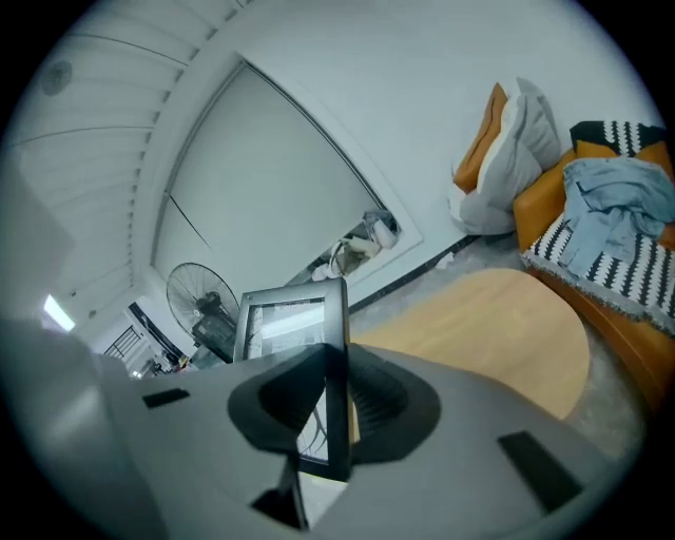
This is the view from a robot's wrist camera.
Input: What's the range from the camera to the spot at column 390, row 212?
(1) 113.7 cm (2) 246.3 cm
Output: 1
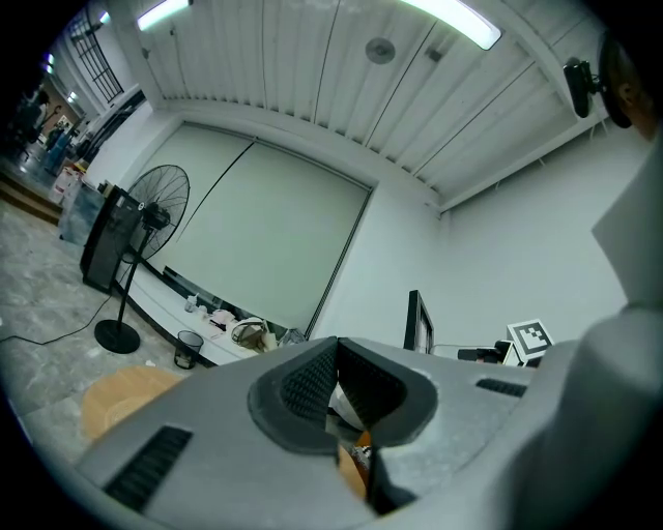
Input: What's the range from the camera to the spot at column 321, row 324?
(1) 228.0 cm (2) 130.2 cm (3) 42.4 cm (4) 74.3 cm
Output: 2
